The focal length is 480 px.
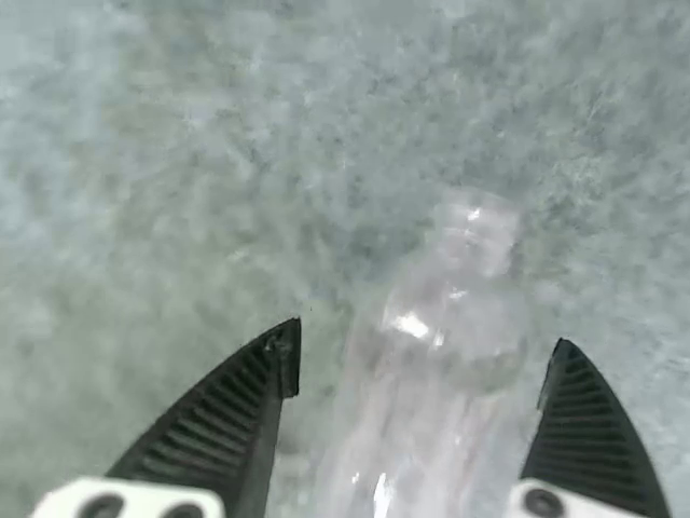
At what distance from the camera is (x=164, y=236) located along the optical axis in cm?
13.4

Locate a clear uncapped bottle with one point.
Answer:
[459, 313]

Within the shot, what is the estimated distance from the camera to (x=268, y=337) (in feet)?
0.396

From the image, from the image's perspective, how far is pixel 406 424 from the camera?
0.146 metres

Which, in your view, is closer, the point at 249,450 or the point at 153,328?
the point at 249,450

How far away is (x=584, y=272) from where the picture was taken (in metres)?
0.143

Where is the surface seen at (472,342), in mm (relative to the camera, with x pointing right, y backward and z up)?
(36, -147, -25)

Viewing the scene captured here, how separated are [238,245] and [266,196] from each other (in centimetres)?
1.6

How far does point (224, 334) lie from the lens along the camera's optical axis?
14.5 cm

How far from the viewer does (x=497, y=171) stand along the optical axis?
131 millimetres

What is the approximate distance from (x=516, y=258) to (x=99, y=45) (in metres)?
0.122

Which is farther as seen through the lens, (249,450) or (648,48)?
(648,48)

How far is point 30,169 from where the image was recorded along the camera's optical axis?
0.126m

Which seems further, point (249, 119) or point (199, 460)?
point (249, 119)

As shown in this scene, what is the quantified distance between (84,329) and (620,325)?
6.33 inches

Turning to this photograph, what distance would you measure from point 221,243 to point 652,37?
0.123 meters

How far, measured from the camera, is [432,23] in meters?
0.118

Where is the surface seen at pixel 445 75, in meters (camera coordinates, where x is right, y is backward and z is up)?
(0.023, -0.122, 0.046)
